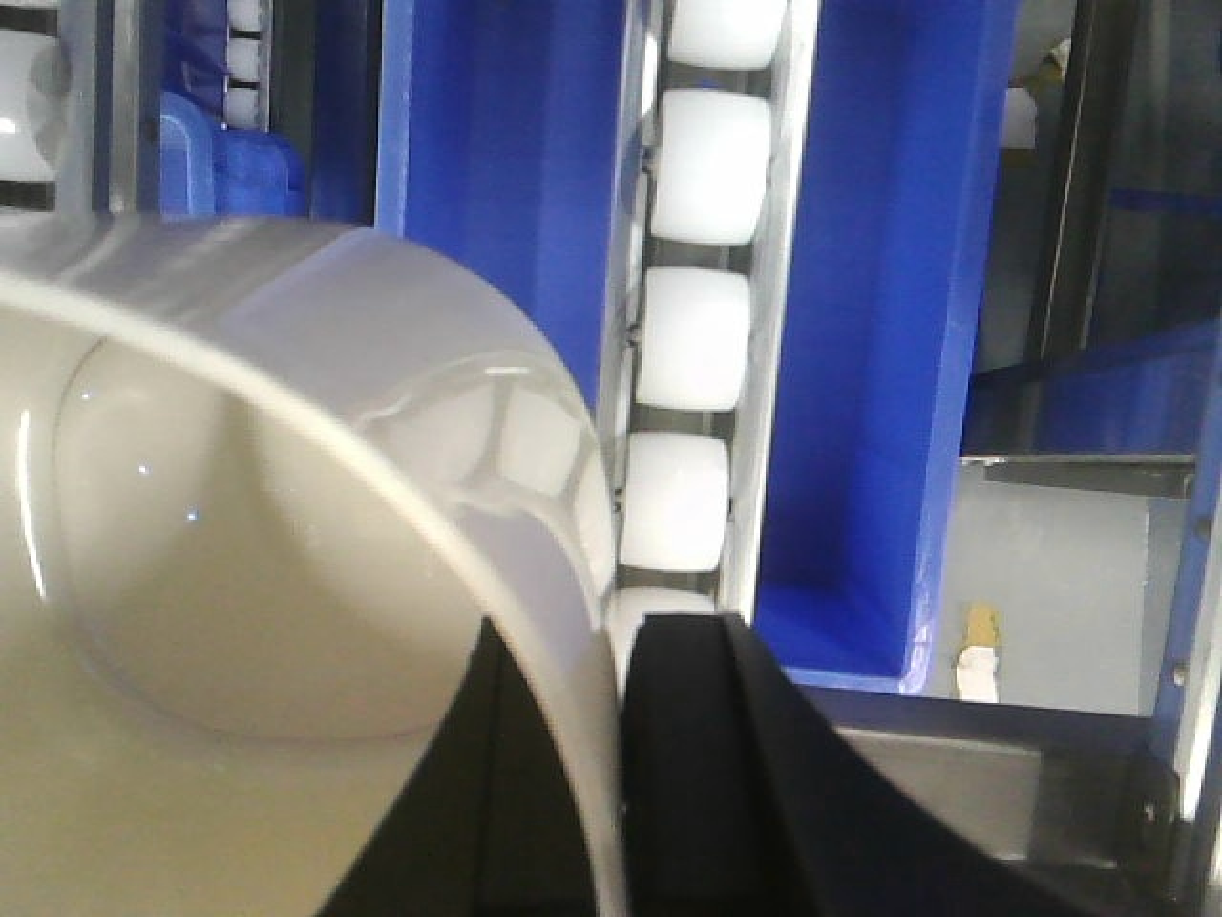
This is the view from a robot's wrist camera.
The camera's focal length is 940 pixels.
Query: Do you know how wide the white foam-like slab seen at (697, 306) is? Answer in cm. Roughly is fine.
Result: 2 cm
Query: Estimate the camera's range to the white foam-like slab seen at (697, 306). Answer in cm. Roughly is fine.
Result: 21 cm
